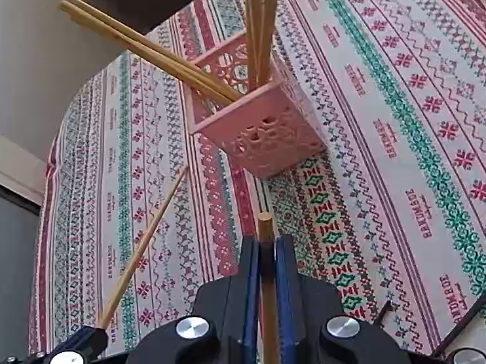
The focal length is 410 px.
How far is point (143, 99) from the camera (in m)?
0.525
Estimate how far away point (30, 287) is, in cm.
50.5
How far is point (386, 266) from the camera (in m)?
0.277
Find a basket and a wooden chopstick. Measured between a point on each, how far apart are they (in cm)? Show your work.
Basket: pixel (268, 129), depth ≈ 31.3 cm
Wooden chopstick: pixel (152, 227), depth ≈ 39.3 cm
Gap in the image plane ≈ 15.0 cm
Depth gap = 39.3 - 31.3 = 8.0 cm
Total distance = √(gap in the image plane² + depth gap²) = √(15.0² + 8.0²) = 17.0 cm
